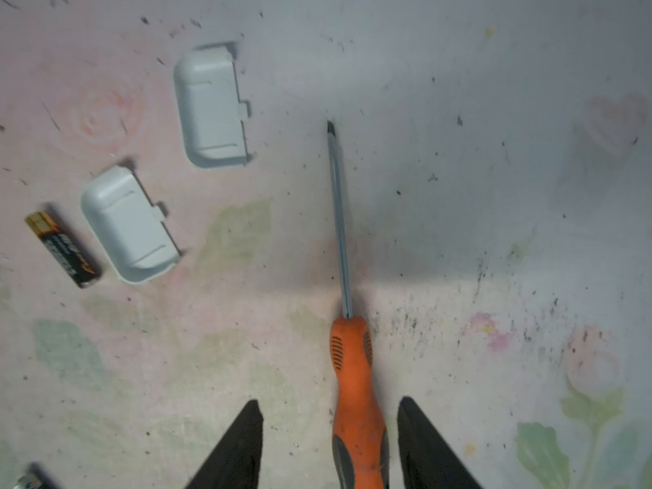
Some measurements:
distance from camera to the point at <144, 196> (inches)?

6.0 in

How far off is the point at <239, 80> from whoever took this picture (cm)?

15.3 cm

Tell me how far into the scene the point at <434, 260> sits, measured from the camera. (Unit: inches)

6.3 in

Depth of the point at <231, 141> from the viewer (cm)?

15.4 cm

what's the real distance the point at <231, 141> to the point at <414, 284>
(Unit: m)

0.128 m

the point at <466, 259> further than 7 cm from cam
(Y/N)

Y

